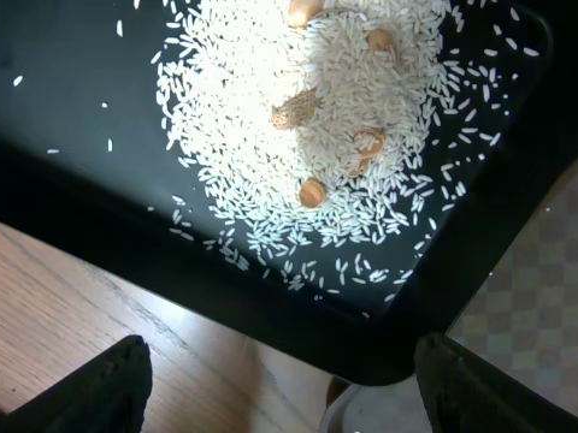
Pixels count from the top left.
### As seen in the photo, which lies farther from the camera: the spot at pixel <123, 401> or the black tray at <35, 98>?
The black tray at <35, 98>.

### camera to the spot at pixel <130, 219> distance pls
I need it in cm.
20.5cm.

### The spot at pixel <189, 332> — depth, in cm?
22.9cm.

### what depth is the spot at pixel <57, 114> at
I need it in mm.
192mm.

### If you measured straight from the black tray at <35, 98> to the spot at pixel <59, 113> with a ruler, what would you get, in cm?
1.4cm.

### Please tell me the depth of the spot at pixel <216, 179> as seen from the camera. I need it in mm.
196mm.

